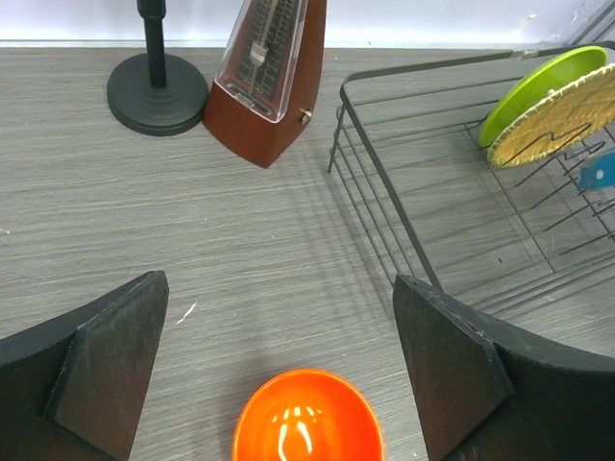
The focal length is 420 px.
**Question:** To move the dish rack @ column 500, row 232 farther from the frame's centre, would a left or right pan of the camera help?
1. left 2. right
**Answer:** 1

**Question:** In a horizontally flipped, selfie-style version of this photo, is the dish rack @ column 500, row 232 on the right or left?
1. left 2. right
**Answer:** 1

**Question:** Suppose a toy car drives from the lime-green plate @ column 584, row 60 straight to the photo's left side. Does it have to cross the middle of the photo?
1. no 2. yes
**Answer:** 2

